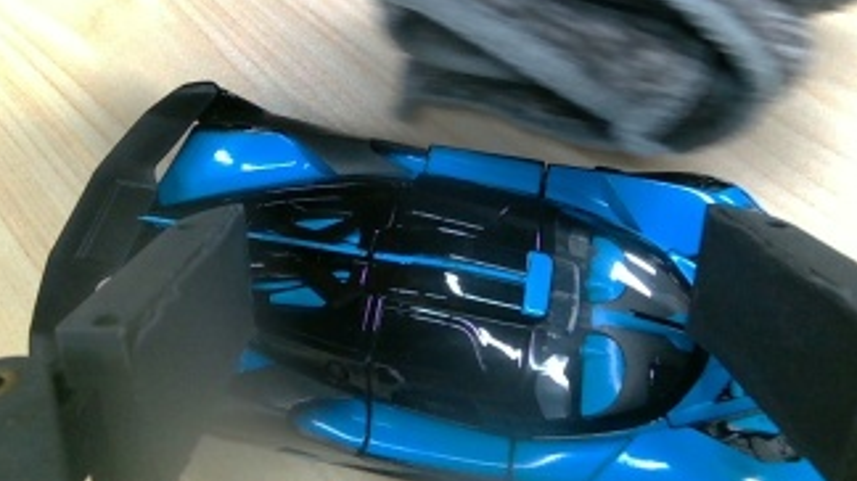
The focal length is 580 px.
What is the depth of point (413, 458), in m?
0.095
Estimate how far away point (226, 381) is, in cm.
7.8
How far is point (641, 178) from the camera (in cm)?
11.5
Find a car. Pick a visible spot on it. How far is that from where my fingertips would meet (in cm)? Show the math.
Where the fingertips would meet: pixel (467, 236), depth ≈ 11.2 cm
Car: pixel (472, 352), depth ≈ 9.3 cm
Ahead = object depth − fingertip depth = 9.3 − 11.2 = -1.9 cm
Right of the fingertips ≈ -0.1 cm
Down from the fingertips ≈ 1.8 cm
Straight-line distance = √(ahead² + right² + down²) = √((-1.9)² + (-0.1)² + 1.8²) = 2.6 cm
